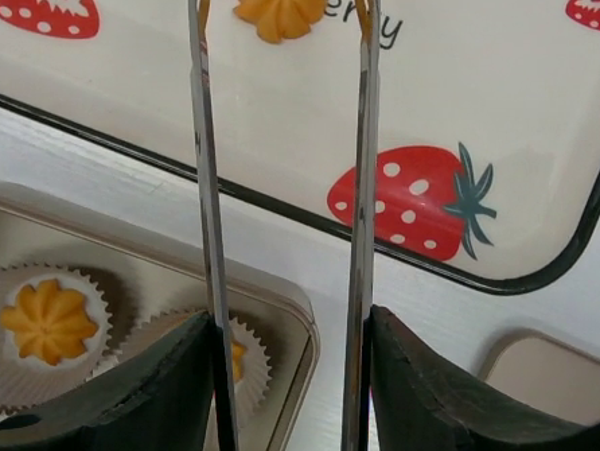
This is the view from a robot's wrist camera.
Input: How far away along the pointing direction is the white paper cup @ (x=4, y=378) from the gripper fingertips in cm? Answer in JSON.
Output: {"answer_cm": 3.6}
Input: Could you work out how far sideways the hand needs to shift to line up with the white paper cup @ (x=4, y=378) in cm? Answer in JSON. Use signs: + is right.
Output: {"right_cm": -14.3}
